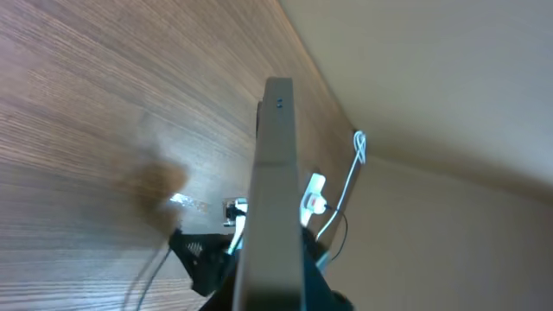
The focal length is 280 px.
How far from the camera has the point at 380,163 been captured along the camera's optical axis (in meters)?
1.131

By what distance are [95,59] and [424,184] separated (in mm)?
1069

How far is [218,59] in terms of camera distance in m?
0.418

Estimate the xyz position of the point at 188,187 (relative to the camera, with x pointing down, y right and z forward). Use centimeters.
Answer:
(4.8, -13.9, 44.0)

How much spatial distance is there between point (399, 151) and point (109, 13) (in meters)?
0.940

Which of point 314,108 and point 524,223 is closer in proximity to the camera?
point 314,108

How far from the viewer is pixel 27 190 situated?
0.900 ft

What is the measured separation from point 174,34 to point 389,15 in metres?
0.310

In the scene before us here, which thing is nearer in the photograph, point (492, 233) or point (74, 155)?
point (74, 155)

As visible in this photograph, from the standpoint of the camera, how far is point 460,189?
0.982 metres

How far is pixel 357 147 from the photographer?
102.2 cm

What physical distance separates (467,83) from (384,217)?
0.678 metres

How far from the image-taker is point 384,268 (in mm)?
1013

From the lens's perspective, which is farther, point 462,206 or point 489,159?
point 462,206

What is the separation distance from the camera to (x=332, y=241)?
1.117 metres

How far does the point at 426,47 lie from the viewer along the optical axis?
450 mm

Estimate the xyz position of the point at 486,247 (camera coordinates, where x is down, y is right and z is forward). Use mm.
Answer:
(295, 679, 897)

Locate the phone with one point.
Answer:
(276, 199)
